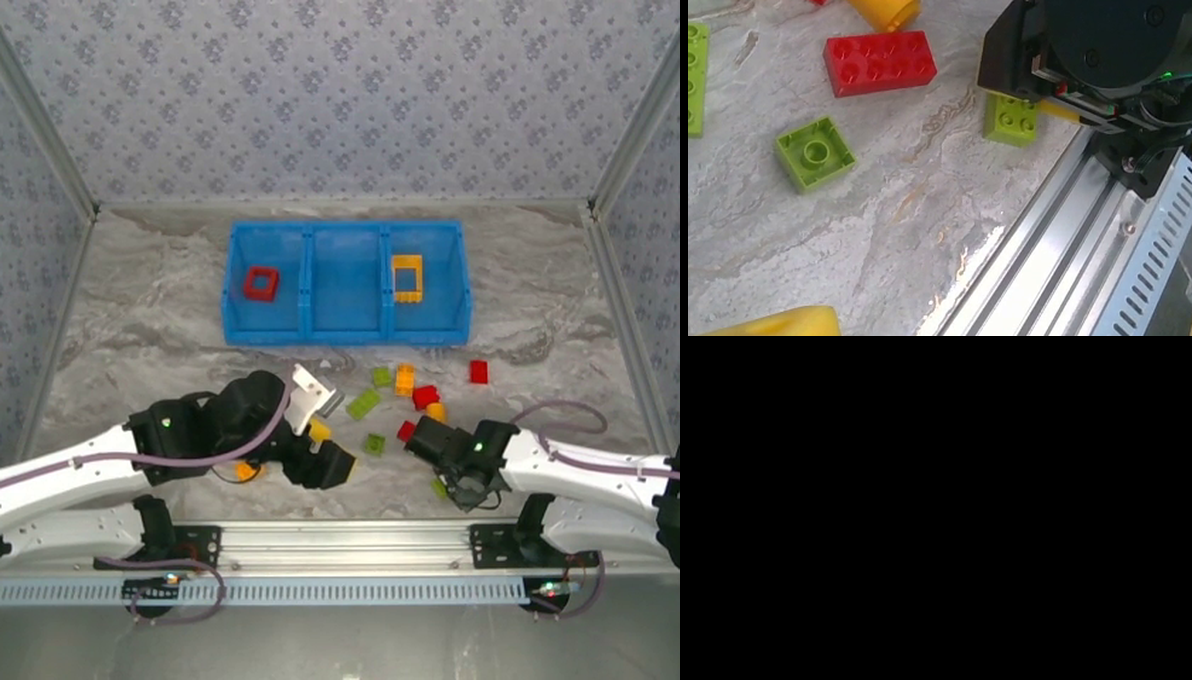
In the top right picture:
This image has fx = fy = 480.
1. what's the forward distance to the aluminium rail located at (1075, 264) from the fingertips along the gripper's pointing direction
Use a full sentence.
Counting only the direction the gripper points, the aluminium rail located at (1075, 264) is ahead of the jaw tips by 206 mm.
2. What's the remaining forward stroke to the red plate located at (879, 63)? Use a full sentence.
The approach depth from the fingertips to the red plate located at (879, 63) is about 219 mm.
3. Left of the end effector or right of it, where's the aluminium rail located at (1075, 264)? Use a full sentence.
To line up with the aluminium rail located at (1075, 264), the gripper must shift right.
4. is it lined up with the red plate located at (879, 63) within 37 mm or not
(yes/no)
No.
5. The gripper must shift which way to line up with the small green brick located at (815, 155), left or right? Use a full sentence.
From the hand's current position, the small green brick located at (815, 155) is to the left.
